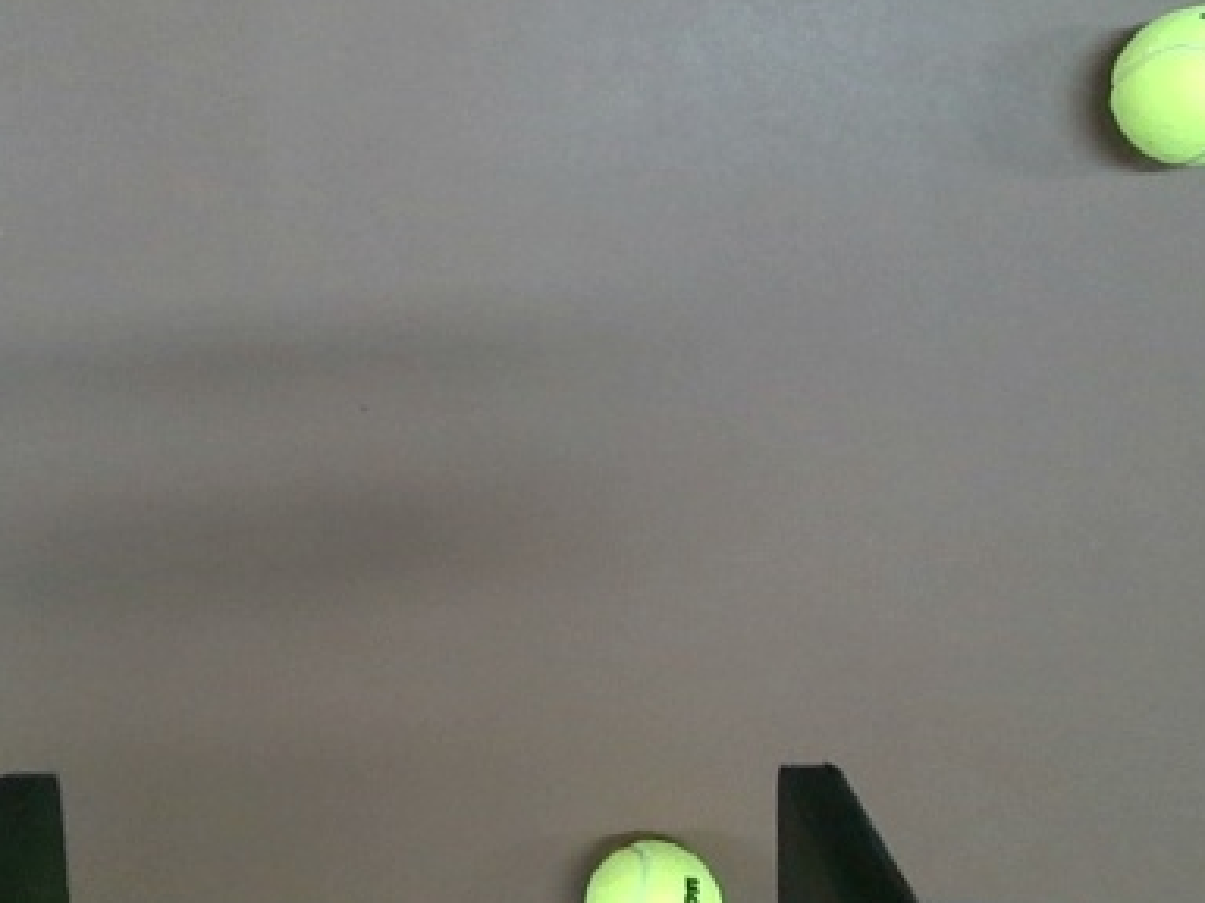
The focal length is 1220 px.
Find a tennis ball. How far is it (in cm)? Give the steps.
Pixel: (1203, 76)
Endpoints: (1201, 7), (1201, 164)
Size in pixels = 164 - 7 = 157 px
Real size ≈ 6.4 cm
Depth = focal length × real size / size in pixels = 1220 × 6.4 / 157 = 49.7 cm
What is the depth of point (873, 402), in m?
0.57
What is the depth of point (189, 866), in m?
0.63
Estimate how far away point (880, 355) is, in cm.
57.1
